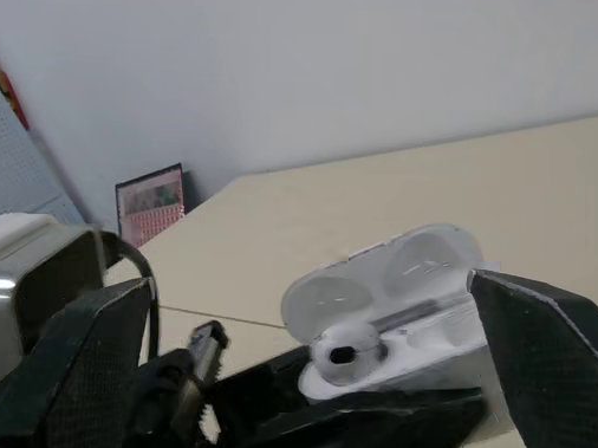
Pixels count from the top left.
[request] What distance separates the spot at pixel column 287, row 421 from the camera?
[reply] 10.7cm
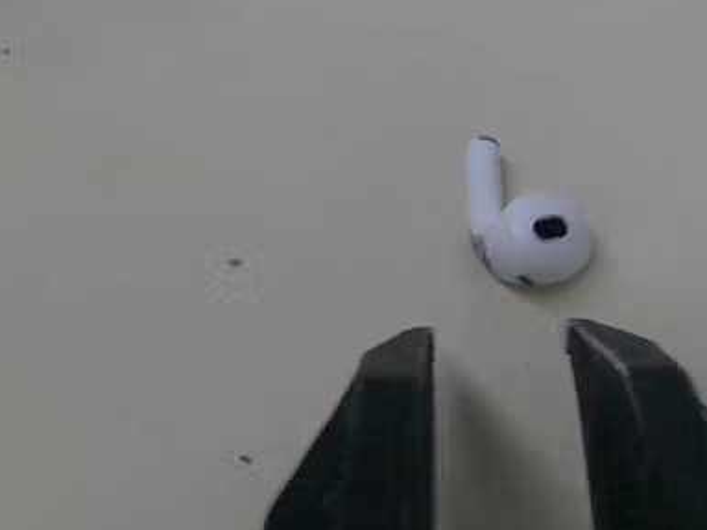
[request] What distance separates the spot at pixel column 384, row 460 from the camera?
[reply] 6.8cm
